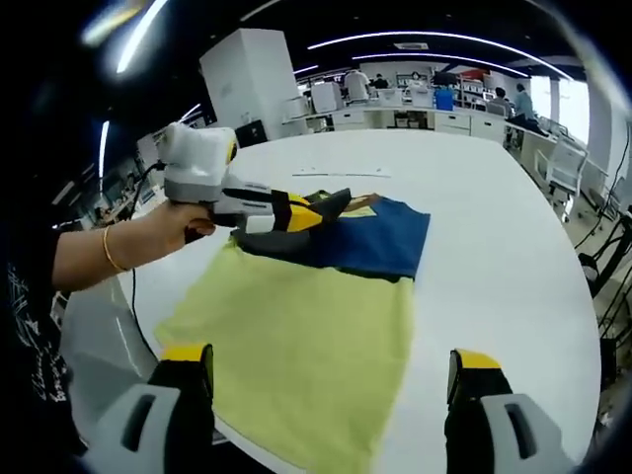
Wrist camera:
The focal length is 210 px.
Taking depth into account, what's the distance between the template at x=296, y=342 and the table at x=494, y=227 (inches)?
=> 14.2 inches.
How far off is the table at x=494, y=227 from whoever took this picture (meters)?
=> 0.274 meters.
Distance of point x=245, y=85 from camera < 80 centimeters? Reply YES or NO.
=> NO.
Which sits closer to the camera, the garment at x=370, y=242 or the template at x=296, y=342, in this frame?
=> The template.
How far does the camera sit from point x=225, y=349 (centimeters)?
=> 22.0 centimeters.
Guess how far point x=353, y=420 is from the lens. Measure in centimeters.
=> 14.2 centimeters.
